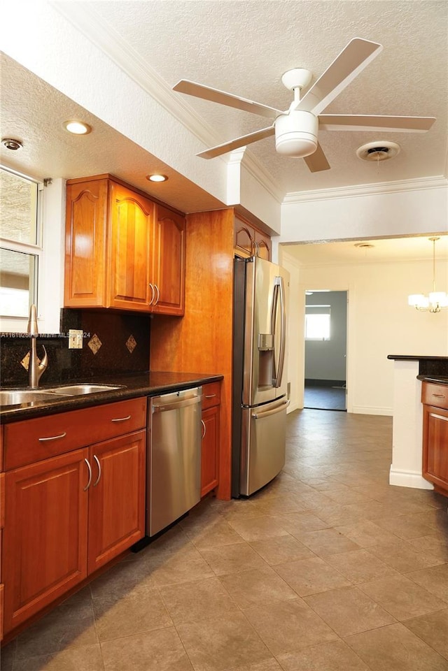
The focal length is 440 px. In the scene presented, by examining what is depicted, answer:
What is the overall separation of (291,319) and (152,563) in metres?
5.12

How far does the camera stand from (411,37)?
6.56 ft

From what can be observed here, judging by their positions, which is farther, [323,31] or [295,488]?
[295,488]

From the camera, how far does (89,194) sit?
8.78ft

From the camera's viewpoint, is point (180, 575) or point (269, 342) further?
point (269, 342)

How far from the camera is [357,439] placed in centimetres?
523

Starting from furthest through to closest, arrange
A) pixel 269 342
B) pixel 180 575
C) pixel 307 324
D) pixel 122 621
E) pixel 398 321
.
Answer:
pixel 307 324 > pixel 398 321 > pixel 269 342 > pixel 180 575 > pixel 122 621

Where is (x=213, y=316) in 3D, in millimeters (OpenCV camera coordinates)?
(-78, -147, 3324)

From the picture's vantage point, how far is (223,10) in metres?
1.84

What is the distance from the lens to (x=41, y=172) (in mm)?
2629

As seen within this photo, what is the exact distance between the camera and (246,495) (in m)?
3.20

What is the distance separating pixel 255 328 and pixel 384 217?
1.64 m

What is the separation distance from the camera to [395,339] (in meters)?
7.04

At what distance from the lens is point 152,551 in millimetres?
2422

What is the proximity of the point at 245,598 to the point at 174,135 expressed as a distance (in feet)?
8.16

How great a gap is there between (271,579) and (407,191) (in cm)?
321

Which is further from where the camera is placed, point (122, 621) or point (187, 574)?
point (187, 574)

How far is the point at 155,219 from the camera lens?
3.07m

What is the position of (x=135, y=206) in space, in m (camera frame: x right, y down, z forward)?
(-0.58, -0.85, 2.86)

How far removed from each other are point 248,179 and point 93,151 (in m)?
1.40

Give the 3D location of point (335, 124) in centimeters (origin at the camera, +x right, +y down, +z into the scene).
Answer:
(48, -91, 189)

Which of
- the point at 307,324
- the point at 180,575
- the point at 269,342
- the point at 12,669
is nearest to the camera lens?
the point at 12,669

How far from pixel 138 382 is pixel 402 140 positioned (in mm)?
2411
